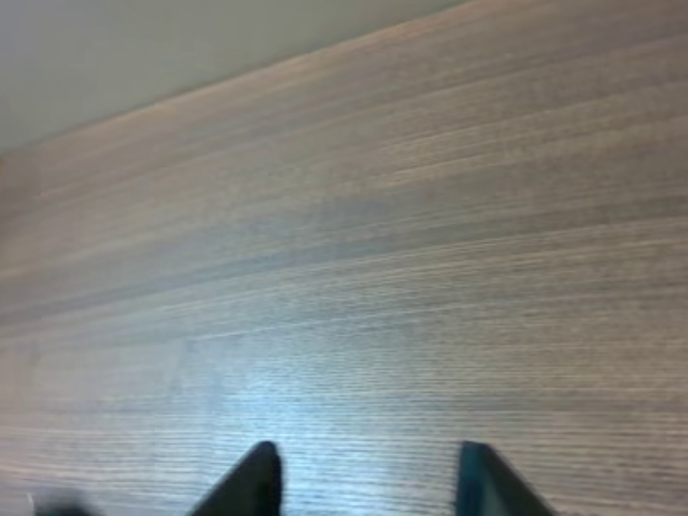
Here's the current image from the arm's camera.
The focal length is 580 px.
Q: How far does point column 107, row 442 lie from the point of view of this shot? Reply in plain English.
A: Maybe 39.2 centimeters.
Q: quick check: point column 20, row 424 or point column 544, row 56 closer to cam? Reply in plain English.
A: Point column 544, row 56, I think.
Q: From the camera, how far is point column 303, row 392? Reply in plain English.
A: 33.7 centimeters.
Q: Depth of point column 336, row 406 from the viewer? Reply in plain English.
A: Around 32.1 centimeters.
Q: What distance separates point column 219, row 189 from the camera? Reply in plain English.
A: About 48.1 centimeters from the camera.
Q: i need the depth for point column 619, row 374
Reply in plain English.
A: I'd estimate 25.6 centimeters.
